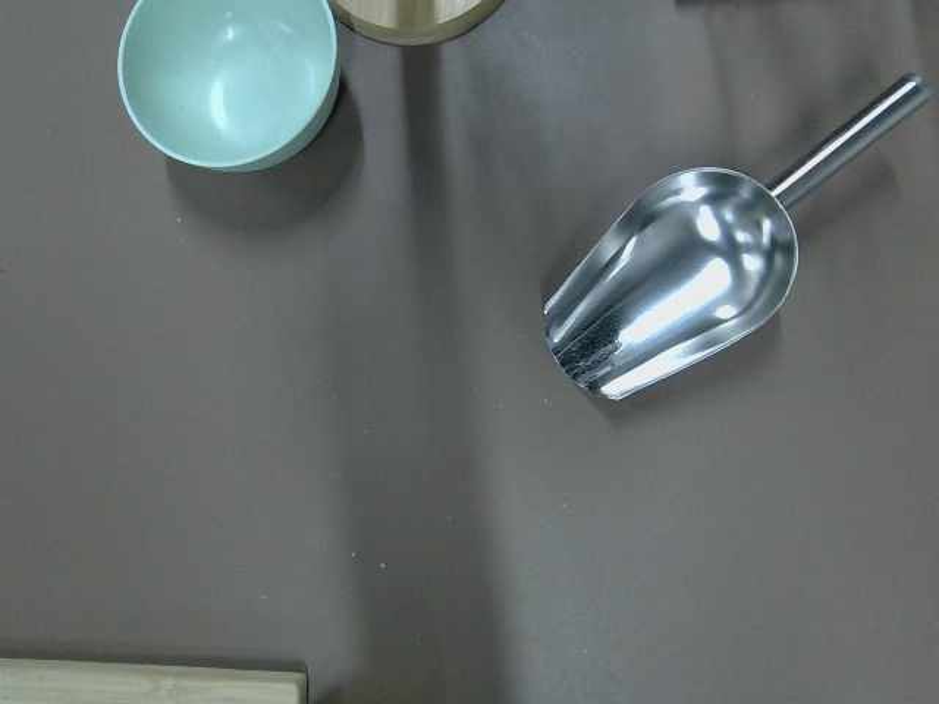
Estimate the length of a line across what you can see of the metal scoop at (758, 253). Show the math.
Real size ≈ 8.4 cm
Opposite edges: (711, 169), (784, 300)
Size in the image = sqrt((784 - 711)^2 + (300 - 169)^2) = 150 px
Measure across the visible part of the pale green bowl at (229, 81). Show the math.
Real size ≈ 13.3 cm
Opposite edges: (121, 85), (336, 85)
Size in the image = 336 - 121 = 215 px
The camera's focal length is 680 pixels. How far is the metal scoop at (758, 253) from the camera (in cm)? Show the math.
Distance = focal length * real size / size in the image = 680 * 8.4 / 150 = 38.1 cm
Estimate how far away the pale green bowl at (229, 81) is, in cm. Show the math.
Distance = focal length * real size / size in the image = 680 * 13.3 / 215 = 42.1 cm
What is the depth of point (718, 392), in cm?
41.2
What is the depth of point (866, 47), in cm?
41.7
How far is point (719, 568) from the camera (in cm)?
40.4
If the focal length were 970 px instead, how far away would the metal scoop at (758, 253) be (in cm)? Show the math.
Distance = focal length * real size / size in the image = 970 * 8.4 / 150 = 54.3 cm
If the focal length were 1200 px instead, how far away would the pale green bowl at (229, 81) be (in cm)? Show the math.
Distance = focal length * real size / size in the image = 1200 * 13.3 / 215 = 74.2 cm
